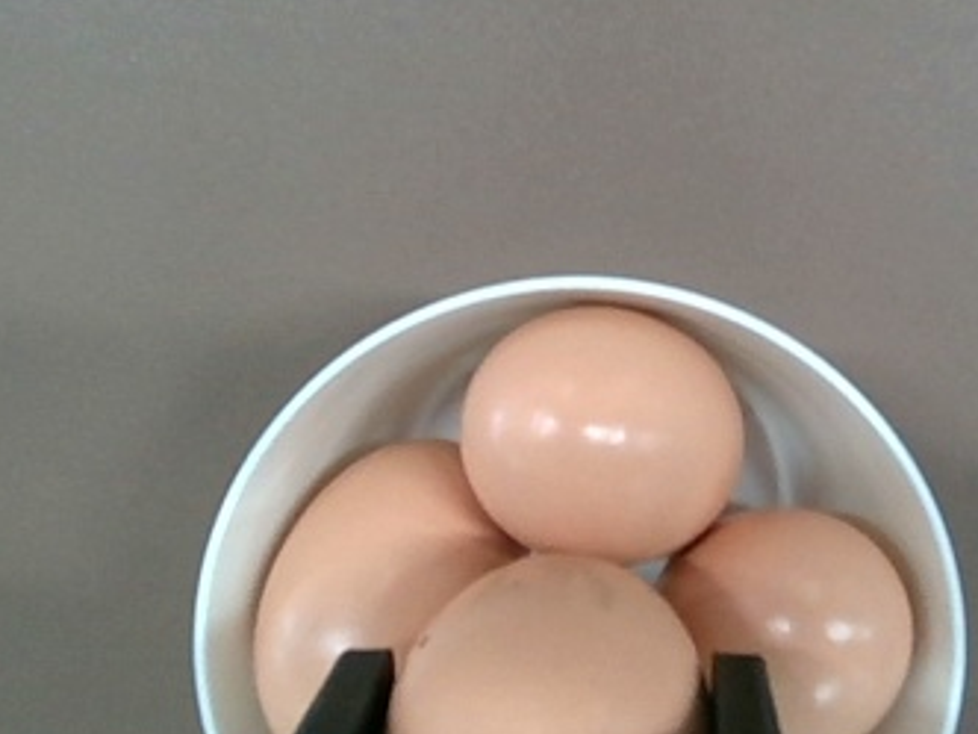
**Estimate the top egg located at (602, 417)'s real width, not how big it looks in the image. I need it in centimeters.**
4.2

**How far is the bowl located at (823, 452) to the top egg located at (602, 417)? I need it in centimeters.**
4.4

